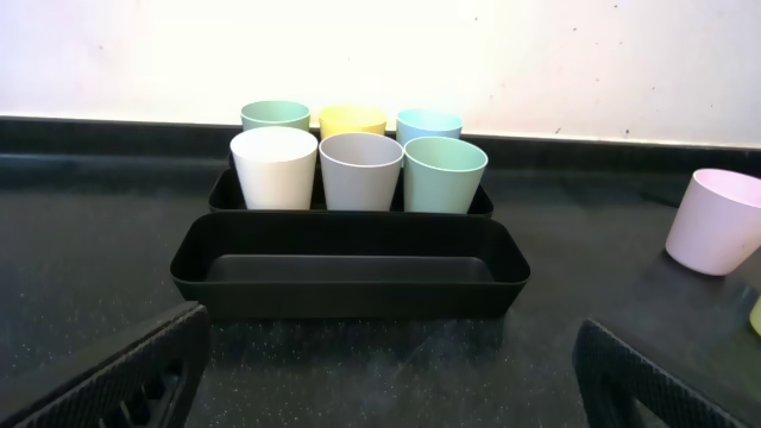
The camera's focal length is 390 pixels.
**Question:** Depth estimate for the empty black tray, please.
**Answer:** 34.6 cm

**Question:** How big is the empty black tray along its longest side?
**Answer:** 26.6 cm

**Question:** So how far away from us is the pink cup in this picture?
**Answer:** 35.4 cm

